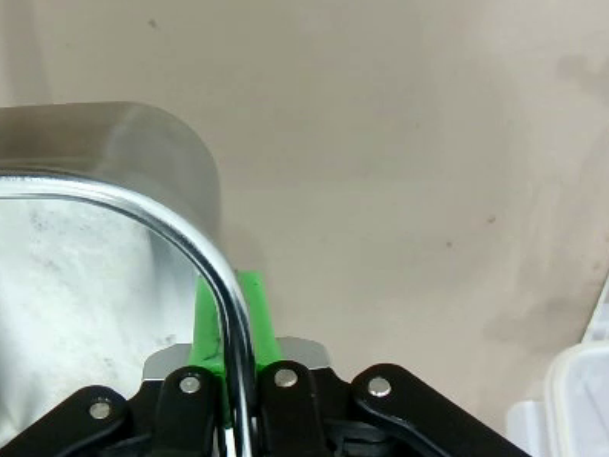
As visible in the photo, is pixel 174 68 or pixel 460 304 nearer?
pixel 174 68

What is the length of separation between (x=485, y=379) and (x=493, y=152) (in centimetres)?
15.2

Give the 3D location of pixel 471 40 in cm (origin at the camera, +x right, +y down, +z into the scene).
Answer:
(7.4, -8.0, 22.6)

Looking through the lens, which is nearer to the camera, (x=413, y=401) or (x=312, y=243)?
(x=413, y=401)

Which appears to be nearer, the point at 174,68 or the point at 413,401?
the point at 413,401

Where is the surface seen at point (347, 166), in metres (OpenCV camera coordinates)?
(0.020, -0.029, 0.256)

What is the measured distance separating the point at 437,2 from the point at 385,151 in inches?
2.81

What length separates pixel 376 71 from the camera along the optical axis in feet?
0.765

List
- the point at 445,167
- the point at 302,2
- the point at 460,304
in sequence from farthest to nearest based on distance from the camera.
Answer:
the point at 460,304, the point at 445,167, the point at 302,2

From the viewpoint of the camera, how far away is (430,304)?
298mm

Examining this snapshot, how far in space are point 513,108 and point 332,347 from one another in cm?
16.2

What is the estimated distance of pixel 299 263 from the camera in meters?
0.283

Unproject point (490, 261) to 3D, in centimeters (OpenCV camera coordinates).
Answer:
(9.8, 1.8, 28.5)

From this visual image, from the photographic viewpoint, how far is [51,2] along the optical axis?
21.4 cm

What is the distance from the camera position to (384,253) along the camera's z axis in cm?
28.1

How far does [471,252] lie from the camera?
0.281 m

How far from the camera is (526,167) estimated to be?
25.8 cm

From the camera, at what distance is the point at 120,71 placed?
0.231 meters

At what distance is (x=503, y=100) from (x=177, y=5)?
151mm

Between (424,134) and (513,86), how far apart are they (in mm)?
47

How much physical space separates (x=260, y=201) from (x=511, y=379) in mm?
199

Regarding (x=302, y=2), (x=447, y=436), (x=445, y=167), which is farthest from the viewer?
(x=445, y=167)

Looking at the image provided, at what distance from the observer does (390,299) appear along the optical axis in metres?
0.295
